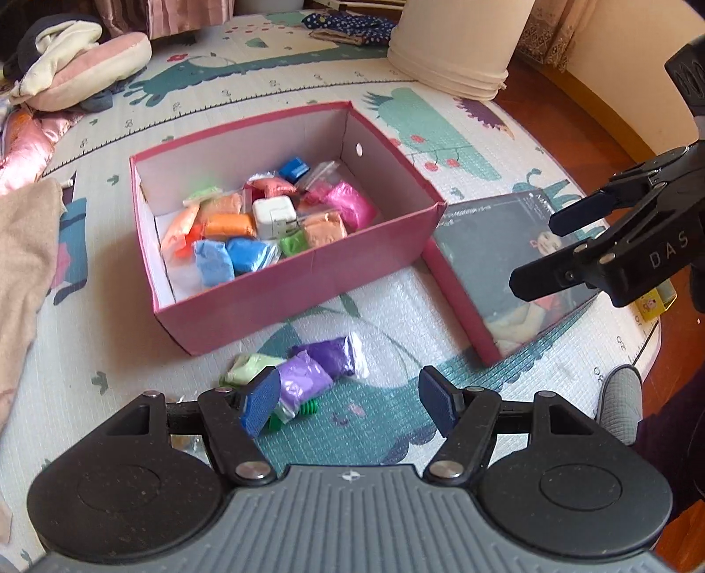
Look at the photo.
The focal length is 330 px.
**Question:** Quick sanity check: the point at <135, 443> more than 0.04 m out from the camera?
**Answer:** Yes

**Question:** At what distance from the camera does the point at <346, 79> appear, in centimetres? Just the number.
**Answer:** 60.4

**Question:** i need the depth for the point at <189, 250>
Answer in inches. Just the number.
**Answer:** 12.8

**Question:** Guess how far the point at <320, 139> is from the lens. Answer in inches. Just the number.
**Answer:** 16.1

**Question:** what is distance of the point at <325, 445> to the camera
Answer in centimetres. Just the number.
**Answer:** 28.5

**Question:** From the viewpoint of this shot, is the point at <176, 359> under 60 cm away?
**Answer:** Yes

